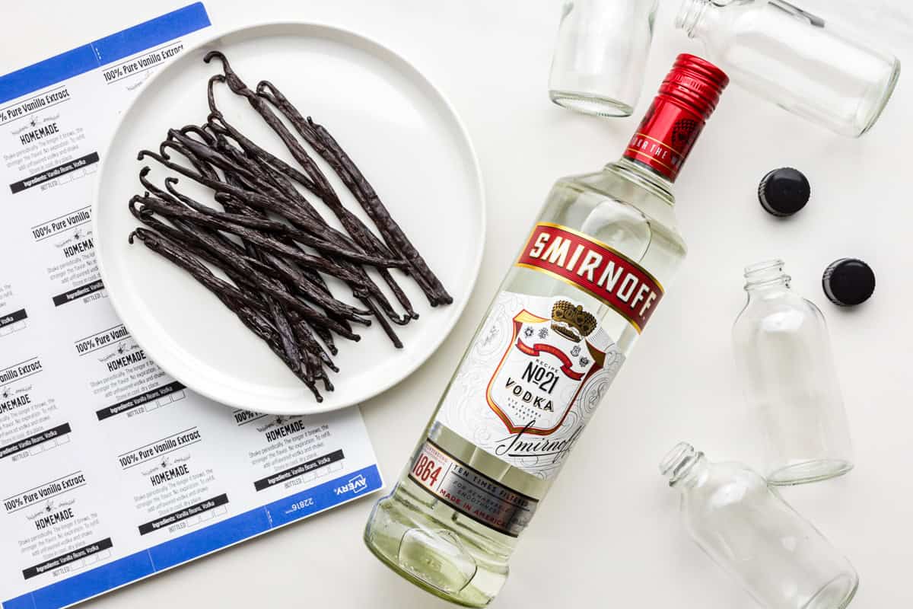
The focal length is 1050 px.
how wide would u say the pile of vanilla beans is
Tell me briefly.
9.7 centimetres or so.
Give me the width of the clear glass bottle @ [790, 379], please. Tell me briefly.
Something like 4.7 centimetres.
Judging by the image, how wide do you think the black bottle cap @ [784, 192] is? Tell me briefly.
Looks like 2.5 centimetres.
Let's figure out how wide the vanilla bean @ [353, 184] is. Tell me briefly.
Around 0.9 centimetres, I'd say.
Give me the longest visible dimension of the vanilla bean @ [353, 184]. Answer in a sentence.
I'd say 14.8 centimetres.
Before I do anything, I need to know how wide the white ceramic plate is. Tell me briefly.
Roughly 20.0 centimetres.
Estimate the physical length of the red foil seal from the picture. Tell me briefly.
5.4 centimetres.
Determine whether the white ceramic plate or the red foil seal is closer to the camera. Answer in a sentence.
It looks like the red foil seal is nearer.
